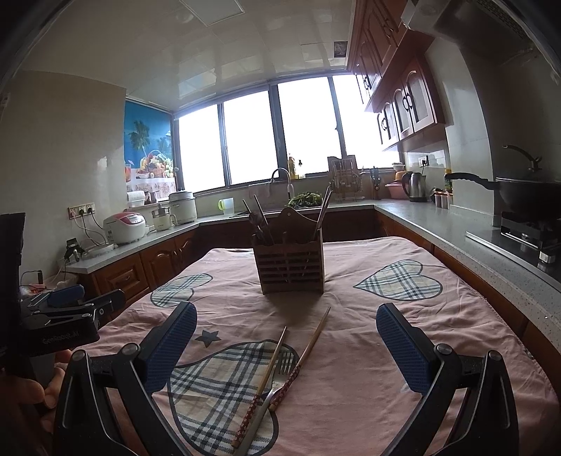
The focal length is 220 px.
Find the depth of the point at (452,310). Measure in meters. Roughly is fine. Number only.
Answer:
0.28
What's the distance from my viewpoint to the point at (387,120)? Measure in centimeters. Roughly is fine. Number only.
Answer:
148
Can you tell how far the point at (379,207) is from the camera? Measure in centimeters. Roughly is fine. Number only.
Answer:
129
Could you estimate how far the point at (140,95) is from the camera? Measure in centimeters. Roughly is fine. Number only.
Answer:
152
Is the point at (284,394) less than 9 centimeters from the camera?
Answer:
No.
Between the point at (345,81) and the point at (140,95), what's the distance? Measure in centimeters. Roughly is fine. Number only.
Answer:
228
